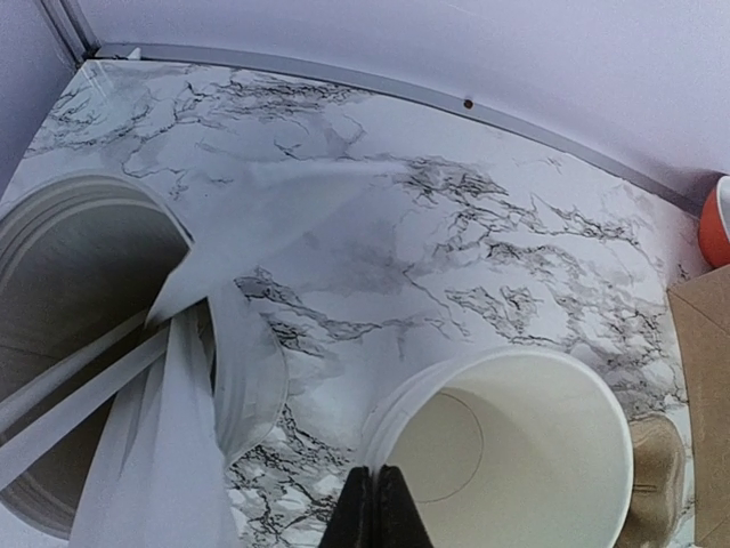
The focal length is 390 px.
Range to the surface at <621, 119>? No need to be exact.
0.29m

Which object, the surface at <540, 393> or the surface at <487, 188>, has more distance to the camera?
the surface at <487, 188>

How far off is the surface at <696, 284> from whoever took this picture? No need to be exact.
0.25m

